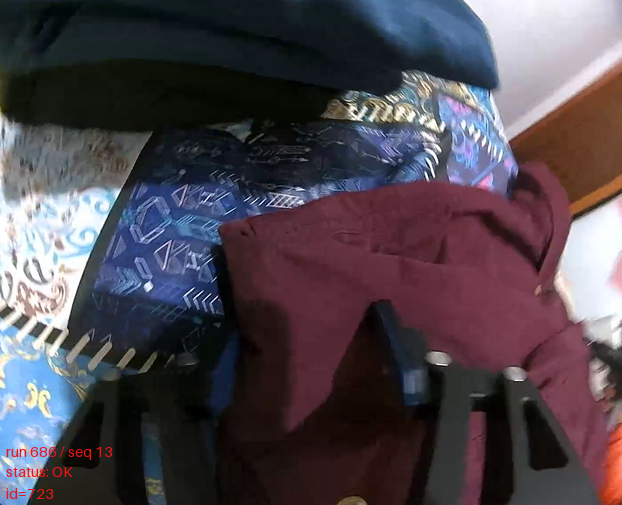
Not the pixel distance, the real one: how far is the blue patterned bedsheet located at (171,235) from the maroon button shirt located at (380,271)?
The vector from the blue patterned bedsheet located at (171,235) to the maroon button shirt located at (380,271) has a length of 0.091 metres.
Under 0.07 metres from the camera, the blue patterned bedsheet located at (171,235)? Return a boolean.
false
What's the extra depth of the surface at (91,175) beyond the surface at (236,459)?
Compared with the surface at (236,459), the surface at (91,175) is farther from the lens by 0.029 metres.
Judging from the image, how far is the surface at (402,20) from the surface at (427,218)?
From the surface at (402,20) to the surface at (427,218) it is 0.091 metres.
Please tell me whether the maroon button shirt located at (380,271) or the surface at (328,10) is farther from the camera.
Of the maroon button shirt located at (380,271) and the surface at (328,10), the camera is farther from the maroon button shirt located at (380,271).
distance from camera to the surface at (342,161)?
The distance between the lens and the surface at (342,161) is 0.164 metres.
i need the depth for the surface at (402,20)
The surface at (402,20) is at a depth of 0.058 metres.
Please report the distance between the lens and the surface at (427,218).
The distance from the camera to the surface at (427,218) is 0.124 metres.
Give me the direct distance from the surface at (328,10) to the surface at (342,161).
The straight-line distance between the surface at (328,10) and the surface at (342,161) is 0.113 metres.
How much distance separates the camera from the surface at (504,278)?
The z-distance from the camera to the surface at (504,278) is 0.134 metres.
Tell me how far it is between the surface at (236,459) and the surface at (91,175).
Straight-line distance, the surface at (236,459) to the surface at (91,175): 0.151 metres.
